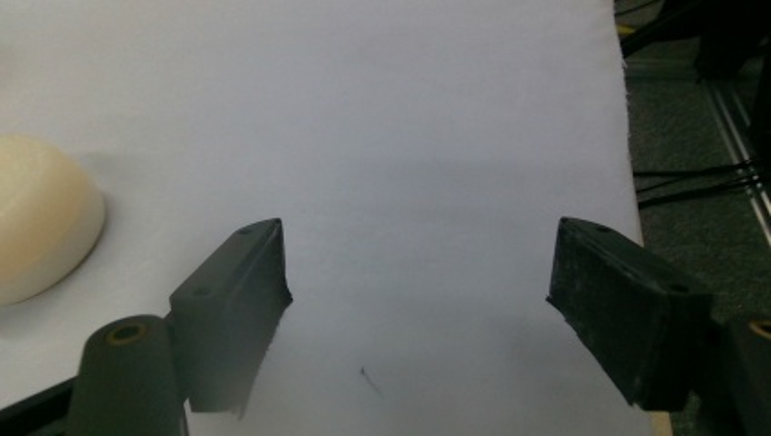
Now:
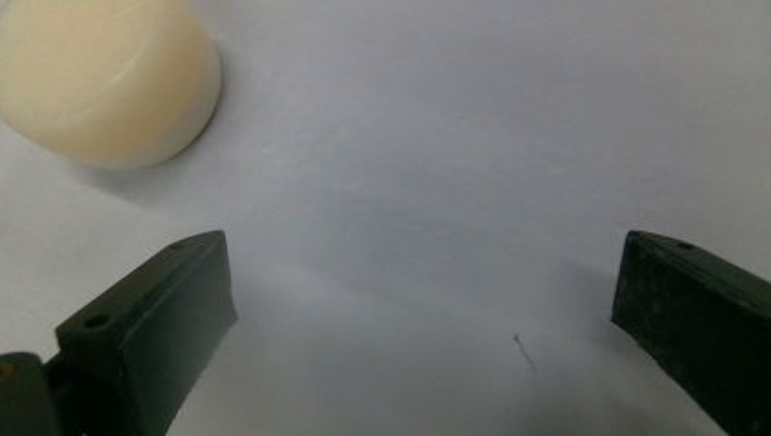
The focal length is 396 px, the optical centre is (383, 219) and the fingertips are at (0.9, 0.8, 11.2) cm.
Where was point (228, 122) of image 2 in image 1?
[107, 249]
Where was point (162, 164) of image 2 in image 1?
[35, 297]
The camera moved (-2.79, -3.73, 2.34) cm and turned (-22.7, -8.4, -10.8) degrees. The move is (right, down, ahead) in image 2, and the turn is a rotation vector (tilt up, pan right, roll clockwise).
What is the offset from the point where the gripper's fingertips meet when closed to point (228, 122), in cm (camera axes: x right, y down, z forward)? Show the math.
Match in image 1: (107, 249)
Lens distortion: small
Corrected for the turn = (107, 249) rotated by (22.7, 8.4, 10.8) degrees = (184, 45)
Parallax in y = 45 − 122 = -77 px
Pixels from centre = 45 − 219 = -174 px
Depth = (focal length × move down − pixels from centre × move ahead) / parallax = (396 × (-3.73) − (-174) × 2.34) / (-77) = (-1477.08 − (-407.16)) / (-77) = -1069.92 / (-77) = 13.9 cm
Right of the camera = (x − centre x) × depth / focal length = (228 − 383) × 13.9 / 396 = -5.4 cm
Down from the camera = (y − centre y) × depth / focal length = (122 − 219) × 13.9 / 396 = -3.4 cm
Offset = (right, down, depth) − fingertips = (-5.4, -3.4, 13.9) − (0.9, 0.8, 11.2) = (-6.3, -4.2, 2.7) cm
Between the fingers? no
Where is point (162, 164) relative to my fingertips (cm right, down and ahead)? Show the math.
Match in image 1: (35, 297)
Lens distortion: small
Corrected for the turn = (35, 297) rotated by (22.7, 8.4, 10.8) degrees = (125, 82)
Parallax in y = 82 − 164 = -82 px
Pixels from centre = 82 − 219 = -137 px
Depth = (focal length × move down − pixels from centre × move ahead) / parallax = (396 × (-3.73) − (-137) × 2.34) / (-82) = (-1477.08 − (-320.58)) / (-82) = -1156.5 / (-82) = 14.1 cm
Right of the camera = (x − centre x) × depth / focal length = (162 − 383) × 14.1 / 396 = -7.9 cm
Down from the camera = (y − centre y) × depth / focal length = (164 − 219) × 14.1 / 396 = -2.0 cm
Offset = (right, down, depth) − fingertips = (-7.9, -2.0, 14.1) − (0.9, 0.8, 11.2) = (-8.8, -2.8, 2.9) cm
Between the fingers? no
